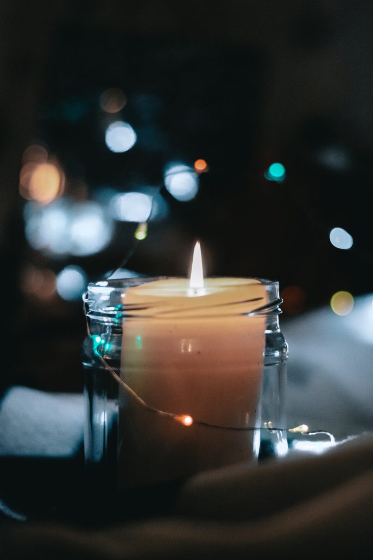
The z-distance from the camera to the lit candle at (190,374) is 14.6 in.
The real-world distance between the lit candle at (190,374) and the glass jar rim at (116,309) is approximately 1.9 in.
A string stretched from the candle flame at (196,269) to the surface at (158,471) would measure 4.1 in.
